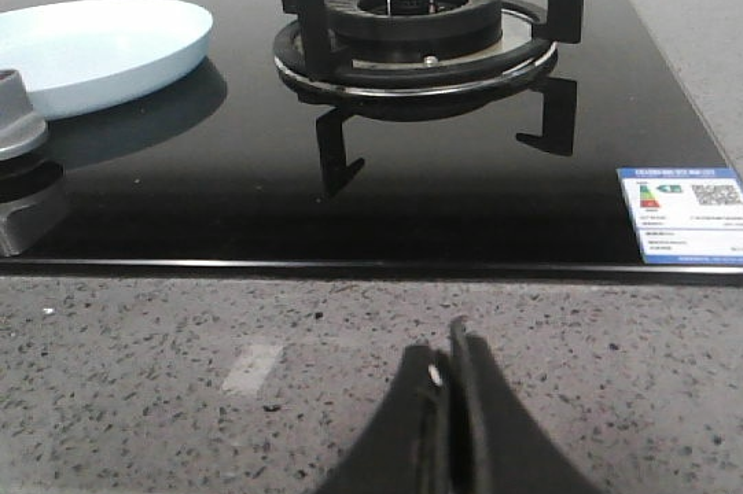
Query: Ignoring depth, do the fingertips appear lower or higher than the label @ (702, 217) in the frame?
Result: Lower.
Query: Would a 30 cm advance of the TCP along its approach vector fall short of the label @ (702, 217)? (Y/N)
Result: N.
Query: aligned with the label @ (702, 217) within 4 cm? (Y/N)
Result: N.
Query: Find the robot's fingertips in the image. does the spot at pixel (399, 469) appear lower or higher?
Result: Lower.
